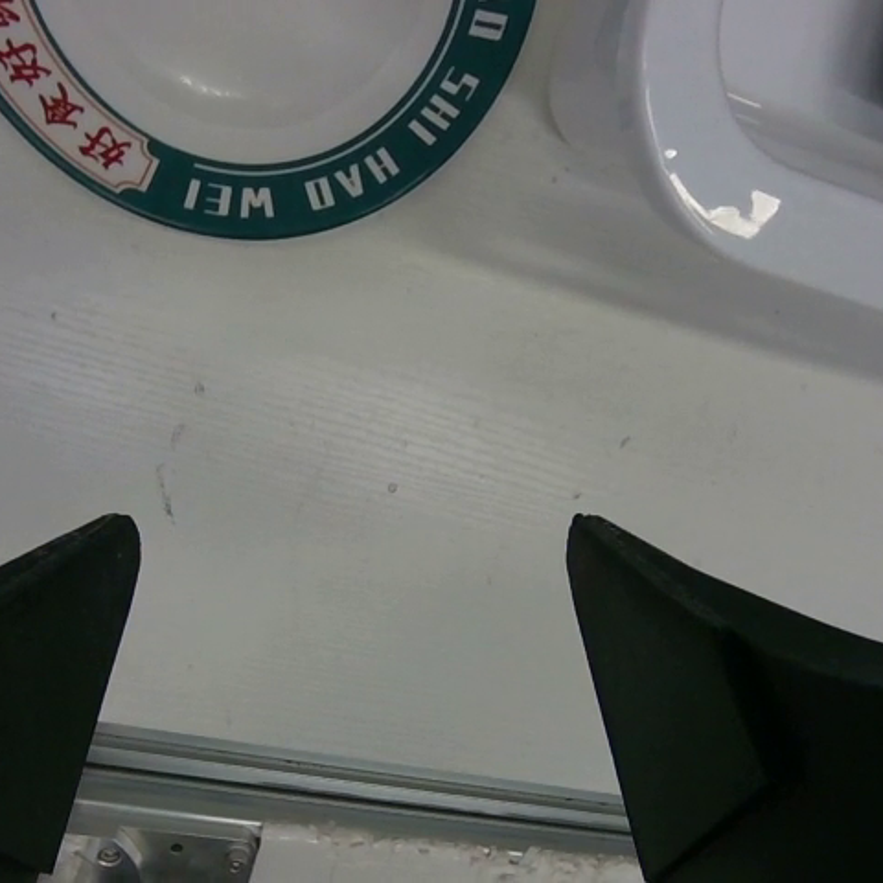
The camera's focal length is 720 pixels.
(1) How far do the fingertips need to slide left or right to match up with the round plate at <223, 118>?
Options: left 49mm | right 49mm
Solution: left 49mm
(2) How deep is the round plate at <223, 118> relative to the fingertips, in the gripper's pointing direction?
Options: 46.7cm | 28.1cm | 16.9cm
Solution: 16.9cm
